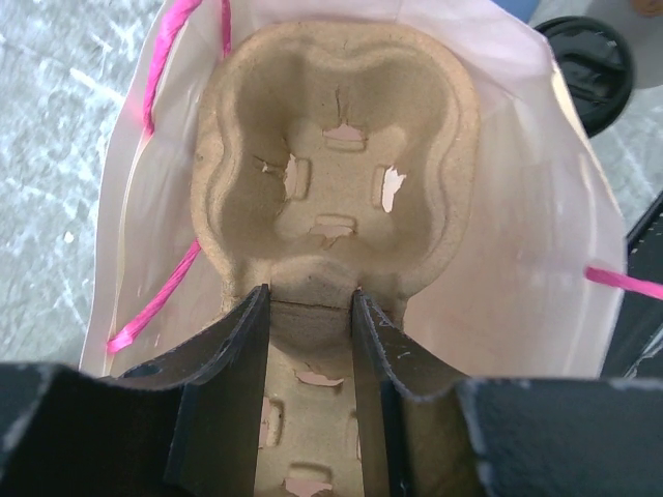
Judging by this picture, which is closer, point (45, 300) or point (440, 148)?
point (440, 148)

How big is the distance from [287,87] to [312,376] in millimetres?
118

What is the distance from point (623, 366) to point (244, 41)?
1.355 ft

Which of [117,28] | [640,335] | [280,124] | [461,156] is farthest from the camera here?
[117,28]

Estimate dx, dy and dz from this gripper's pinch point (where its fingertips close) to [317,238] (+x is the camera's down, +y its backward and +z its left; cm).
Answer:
(-2.3, -1.5, -0.1)

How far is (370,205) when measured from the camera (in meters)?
0.174

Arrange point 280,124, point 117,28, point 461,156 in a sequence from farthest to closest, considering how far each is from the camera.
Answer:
point 117,28
point 280,124
point 461,156

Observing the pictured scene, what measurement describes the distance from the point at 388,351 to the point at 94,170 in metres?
0.421

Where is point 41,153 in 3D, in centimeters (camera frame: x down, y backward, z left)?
(-10.1, -41.4, 29.7)

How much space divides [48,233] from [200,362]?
0.426 m

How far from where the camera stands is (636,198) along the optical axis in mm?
370

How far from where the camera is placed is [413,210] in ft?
0.493

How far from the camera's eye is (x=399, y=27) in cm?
13.9

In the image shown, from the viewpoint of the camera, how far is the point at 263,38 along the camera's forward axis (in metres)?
0.146

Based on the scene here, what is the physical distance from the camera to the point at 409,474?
53 millimetres

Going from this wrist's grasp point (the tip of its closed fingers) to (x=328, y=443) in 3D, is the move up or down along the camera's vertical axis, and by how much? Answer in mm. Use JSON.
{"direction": "down", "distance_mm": 66}

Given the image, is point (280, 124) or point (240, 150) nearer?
point (240, 150)

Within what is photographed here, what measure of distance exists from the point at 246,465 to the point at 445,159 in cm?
10.8

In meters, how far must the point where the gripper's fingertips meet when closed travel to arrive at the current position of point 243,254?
0.031

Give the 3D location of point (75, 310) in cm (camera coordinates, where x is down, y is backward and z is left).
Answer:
(6.0, -41.0, 26.0)

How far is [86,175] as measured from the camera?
16.14 inches

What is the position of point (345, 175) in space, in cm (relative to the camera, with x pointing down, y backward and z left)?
(-3.3, -17.8, -0.7)

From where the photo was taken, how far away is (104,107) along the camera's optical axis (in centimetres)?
40.9

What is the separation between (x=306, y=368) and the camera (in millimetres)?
166

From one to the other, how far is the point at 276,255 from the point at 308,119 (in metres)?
0.064

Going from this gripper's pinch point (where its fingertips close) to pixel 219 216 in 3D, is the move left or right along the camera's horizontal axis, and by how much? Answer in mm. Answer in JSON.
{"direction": "left", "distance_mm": 35}

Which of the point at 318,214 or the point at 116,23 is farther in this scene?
the point at 116,23
